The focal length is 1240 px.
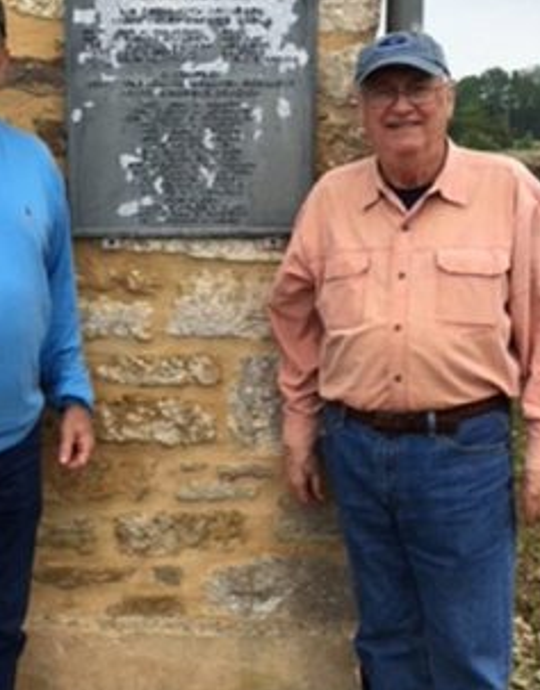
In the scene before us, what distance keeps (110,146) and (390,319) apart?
0.92 metres

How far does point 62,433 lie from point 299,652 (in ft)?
3.15

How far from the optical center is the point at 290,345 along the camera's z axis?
3173 millimetres

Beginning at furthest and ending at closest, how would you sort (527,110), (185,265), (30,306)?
(527,110)
(185,265)
(30,306)

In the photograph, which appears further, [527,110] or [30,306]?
[527,110]

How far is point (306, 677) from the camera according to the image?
354 cm

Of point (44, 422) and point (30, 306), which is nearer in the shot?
point (30, 306)

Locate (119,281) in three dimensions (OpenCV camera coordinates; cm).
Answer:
(-40, -17, 330)

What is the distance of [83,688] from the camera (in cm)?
348

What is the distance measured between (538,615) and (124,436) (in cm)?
209

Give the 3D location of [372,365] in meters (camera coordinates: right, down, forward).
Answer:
(0.23, 0.05, 2.83)

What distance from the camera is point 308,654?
3526mm

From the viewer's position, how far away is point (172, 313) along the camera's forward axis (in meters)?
3.33

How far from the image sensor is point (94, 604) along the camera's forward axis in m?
3.46

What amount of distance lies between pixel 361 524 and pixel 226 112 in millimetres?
1115

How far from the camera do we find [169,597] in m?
3.48

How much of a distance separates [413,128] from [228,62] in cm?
69

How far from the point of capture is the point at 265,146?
3.26 metres

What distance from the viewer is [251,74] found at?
10.6ft

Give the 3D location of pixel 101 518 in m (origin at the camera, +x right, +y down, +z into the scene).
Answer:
(-0.47, 0.48, 3.41)

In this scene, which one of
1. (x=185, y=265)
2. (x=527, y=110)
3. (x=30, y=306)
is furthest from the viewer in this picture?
(x=527, y=110)

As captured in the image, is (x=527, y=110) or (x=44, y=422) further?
(x=527, y=110)

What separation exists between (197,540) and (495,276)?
119 cm
